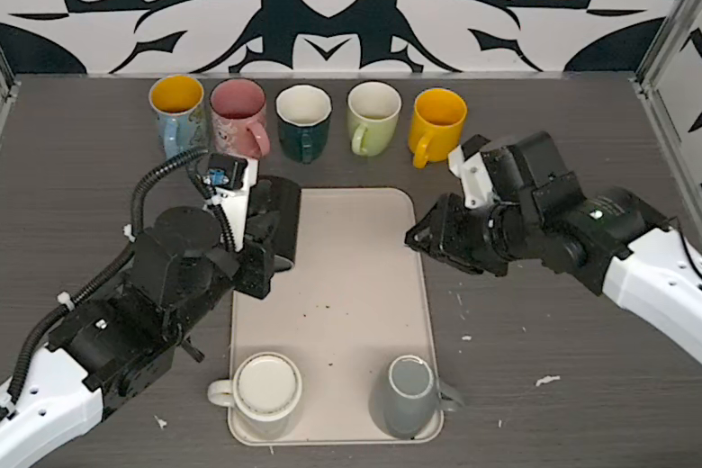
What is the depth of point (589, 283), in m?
0.572
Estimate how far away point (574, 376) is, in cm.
88.9
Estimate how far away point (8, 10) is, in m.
1.151
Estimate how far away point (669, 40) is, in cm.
118.6
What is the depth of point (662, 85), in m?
1.251
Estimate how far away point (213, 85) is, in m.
1.059
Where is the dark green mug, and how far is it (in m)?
(302, 112), 1.089 m
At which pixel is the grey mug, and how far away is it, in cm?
(414, 394), 77.6 cm
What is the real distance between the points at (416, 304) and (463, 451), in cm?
19.6
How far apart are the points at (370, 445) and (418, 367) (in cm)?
12.1
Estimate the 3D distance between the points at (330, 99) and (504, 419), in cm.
50.6
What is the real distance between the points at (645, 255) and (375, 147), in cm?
59.0
